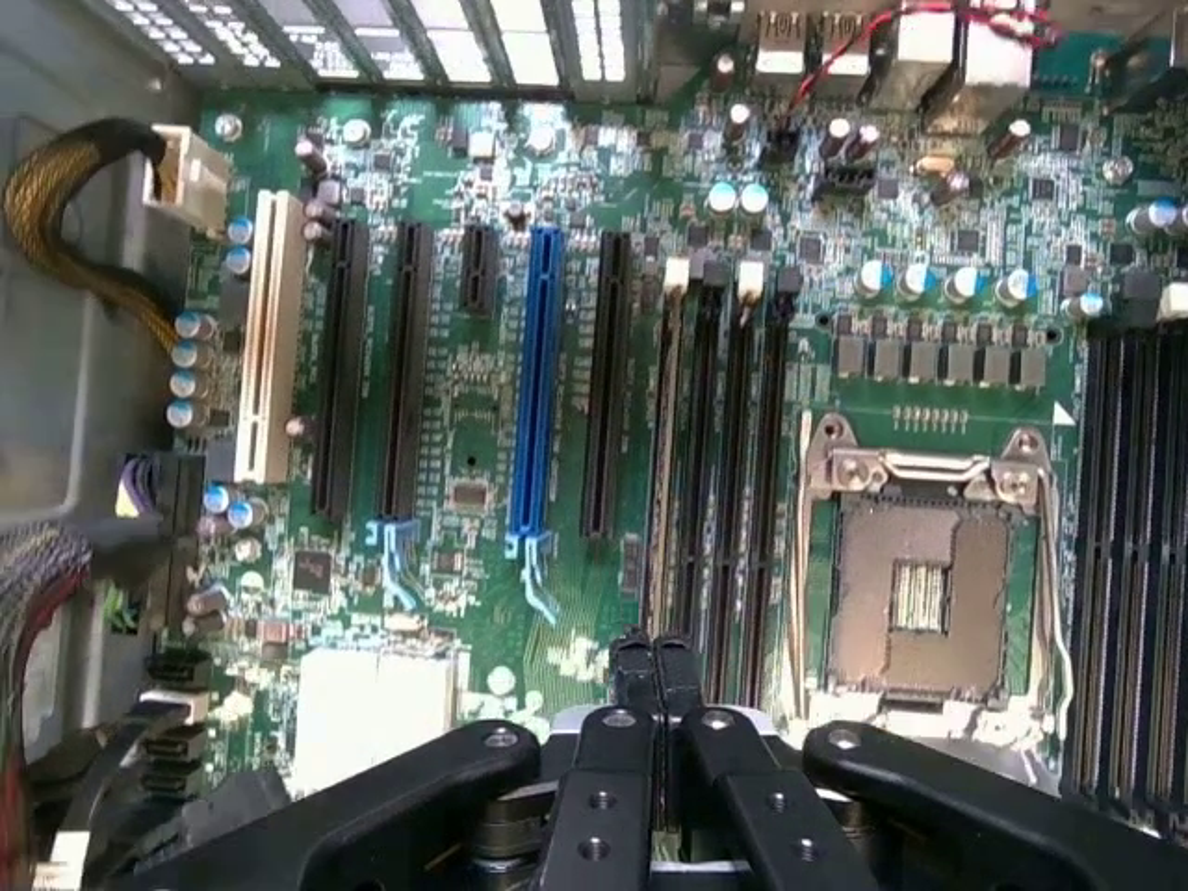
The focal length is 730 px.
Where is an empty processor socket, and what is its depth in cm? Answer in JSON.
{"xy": [921, 594], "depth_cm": 21.2}
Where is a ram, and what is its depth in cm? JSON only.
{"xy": [663, 446], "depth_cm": 21.7}
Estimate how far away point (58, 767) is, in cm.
21.3
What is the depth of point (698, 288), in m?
0.21
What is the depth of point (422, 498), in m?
0.22
